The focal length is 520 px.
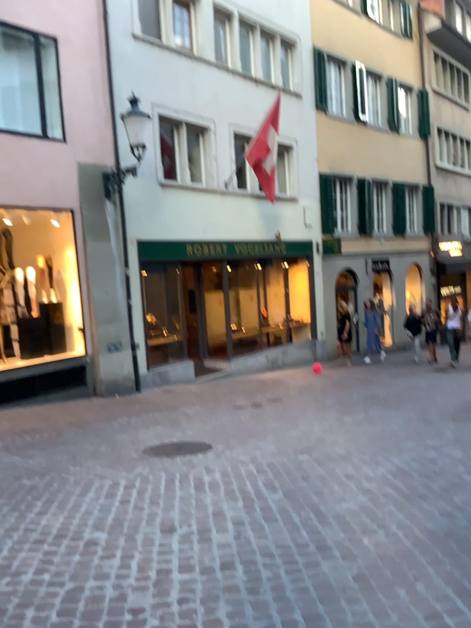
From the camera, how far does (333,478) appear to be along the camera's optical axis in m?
4.00

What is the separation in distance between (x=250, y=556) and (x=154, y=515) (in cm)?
86

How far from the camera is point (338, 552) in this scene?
279 centimetres

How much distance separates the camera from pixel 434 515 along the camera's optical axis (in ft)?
10.5

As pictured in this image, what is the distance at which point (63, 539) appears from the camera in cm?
305

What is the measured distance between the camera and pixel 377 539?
2914mm

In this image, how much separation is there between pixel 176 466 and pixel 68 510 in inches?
44.2

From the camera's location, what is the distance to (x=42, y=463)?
4.61 metres

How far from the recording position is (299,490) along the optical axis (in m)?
3.75

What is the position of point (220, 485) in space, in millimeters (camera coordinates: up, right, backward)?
(-1335, -102, -3924)

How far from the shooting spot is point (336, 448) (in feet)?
15.6

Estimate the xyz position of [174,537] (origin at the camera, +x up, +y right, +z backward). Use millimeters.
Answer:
(-1328, -348, -3029)

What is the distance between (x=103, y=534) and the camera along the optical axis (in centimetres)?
310

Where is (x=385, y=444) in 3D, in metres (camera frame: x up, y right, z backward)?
(-1.25, 1.38, -4.81)
